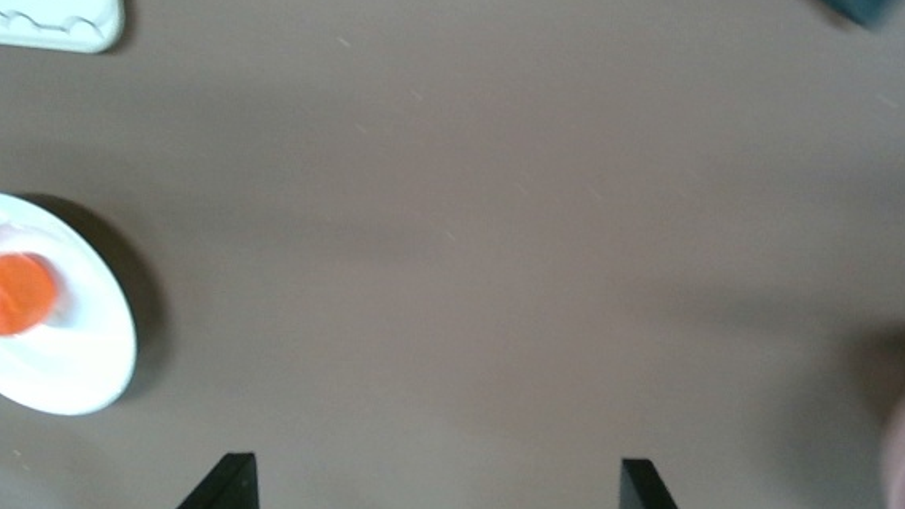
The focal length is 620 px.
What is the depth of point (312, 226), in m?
0.513
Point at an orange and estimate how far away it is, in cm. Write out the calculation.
Position in the image: (11, 283)
Edges: (14, 253), (14, 333)
Apparent span = 333 − 253 = 80 px
Real span ≈ 7.2 cm
Depth = focal length × real span / apparent span = 620 × 7.2 / 80 = 55.8 cm
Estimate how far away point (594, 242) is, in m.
0.472
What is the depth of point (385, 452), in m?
0.586
